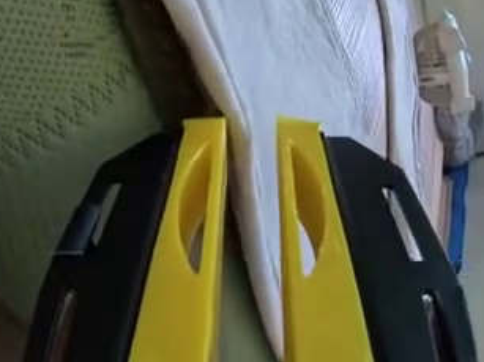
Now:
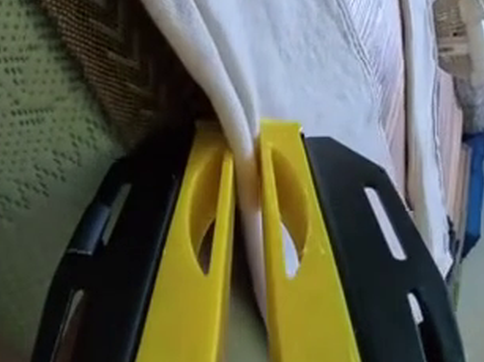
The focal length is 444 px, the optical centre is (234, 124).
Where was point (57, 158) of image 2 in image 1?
[92, 92]
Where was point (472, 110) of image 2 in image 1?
[452, 143]
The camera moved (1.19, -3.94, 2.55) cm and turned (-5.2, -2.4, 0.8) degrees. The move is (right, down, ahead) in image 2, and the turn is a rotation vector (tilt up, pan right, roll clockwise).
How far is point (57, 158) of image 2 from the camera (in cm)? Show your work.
In image 1: (92, 92)
Lens distortion: too large to triangulate
Depth ≈ 14.7 cm
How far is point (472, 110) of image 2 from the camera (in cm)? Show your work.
In image 1: (452, 143)
Lens distortion: too large to triangulate
Depth ≈ 199.0 cm
